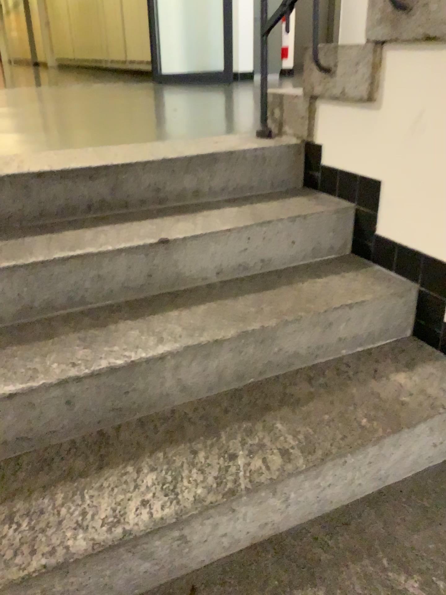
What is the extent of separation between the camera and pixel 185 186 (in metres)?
1.64

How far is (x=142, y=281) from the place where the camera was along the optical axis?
1.36m

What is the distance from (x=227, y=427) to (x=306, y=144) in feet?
3.55

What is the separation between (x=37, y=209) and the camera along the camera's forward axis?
1.45 metres

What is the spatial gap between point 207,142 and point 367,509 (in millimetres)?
1285

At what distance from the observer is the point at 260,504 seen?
3.34 feet

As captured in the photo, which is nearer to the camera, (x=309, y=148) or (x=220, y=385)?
(x=220, y=385)

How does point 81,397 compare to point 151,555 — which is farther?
point 81,397

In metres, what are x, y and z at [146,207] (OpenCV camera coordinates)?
(-0.24, -0.27, 1.58)

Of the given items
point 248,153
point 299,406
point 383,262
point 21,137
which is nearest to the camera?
point 299,406

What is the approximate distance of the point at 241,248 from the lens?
1.47 metres

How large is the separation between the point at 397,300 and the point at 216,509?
790 millimetres

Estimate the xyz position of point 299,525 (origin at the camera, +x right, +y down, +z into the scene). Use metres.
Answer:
(0.17, 0.51, 1.08)

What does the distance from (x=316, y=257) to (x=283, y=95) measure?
0.61 metres

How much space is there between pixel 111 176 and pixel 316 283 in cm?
70

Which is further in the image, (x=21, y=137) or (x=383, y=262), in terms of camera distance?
(x=21, y=137)

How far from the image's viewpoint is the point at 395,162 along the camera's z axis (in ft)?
4.58

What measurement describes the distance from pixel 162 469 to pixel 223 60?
4386 millimetres

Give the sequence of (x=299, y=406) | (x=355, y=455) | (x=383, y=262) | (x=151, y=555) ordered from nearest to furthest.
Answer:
(x=151, y=555)
(x=355, y=455)
(x=299, y=406)
(x=383, y=262)

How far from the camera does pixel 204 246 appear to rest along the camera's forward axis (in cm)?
142

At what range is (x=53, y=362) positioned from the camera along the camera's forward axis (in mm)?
1093

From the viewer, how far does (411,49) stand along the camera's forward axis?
1.27 m

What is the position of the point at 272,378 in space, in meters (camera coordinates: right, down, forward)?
(0.13, 0.23, 1.30)
